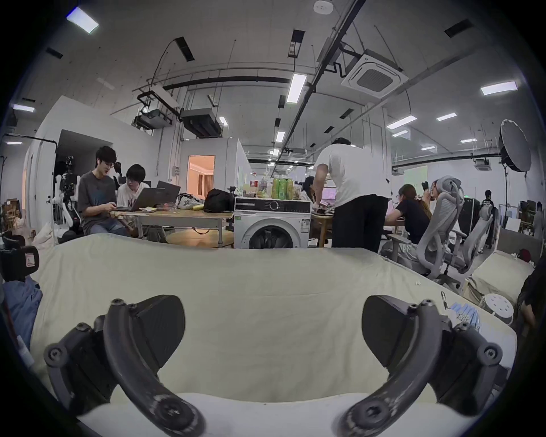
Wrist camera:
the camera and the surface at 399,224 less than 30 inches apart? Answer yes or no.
No

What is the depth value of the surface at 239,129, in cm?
725.0 centimeters

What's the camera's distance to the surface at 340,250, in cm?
92.6 centimeters

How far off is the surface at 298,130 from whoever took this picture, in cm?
758.2 centimeters

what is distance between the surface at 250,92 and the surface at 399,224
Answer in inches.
257.8 inches

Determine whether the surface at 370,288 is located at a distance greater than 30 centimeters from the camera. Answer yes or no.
Yes

